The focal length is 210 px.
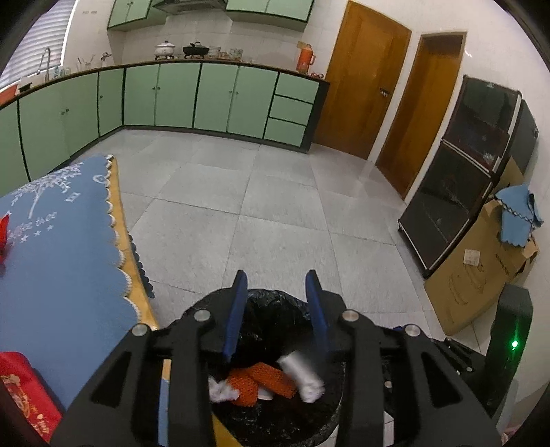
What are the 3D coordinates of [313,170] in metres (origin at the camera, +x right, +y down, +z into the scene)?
(0.318, -0.480, 1.773)

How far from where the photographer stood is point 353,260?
1.019 m

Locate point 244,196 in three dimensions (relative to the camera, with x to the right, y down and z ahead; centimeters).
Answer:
(-18.6, -16.9, 122.3)

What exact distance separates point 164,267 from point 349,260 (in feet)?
2.805

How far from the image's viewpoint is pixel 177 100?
166.4cm

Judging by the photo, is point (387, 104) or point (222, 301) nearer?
point (222, 301)

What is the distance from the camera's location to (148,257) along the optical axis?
0.740 m

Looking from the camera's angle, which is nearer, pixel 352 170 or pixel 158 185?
pixel 158 185

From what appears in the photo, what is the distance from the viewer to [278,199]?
4.208 feet

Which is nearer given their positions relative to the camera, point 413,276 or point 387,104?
point 413,276

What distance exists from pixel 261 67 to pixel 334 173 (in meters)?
1.197

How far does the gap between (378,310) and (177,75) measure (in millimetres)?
2413

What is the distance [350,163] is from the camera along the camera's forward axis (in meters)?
2.228

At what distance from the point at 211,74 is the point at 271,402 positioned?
88.50 inches

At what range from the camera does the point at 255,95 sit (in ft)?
5.496

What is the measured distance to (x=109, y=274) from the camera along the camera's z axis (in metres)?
0.154

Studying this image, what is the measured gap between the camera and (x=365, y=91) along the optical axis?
2.029 meters

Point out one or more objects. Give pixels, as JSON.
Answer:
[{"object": "blurred white wad", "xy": [303, 377]}, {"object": "black-lined bin", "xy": [272, 423]}]
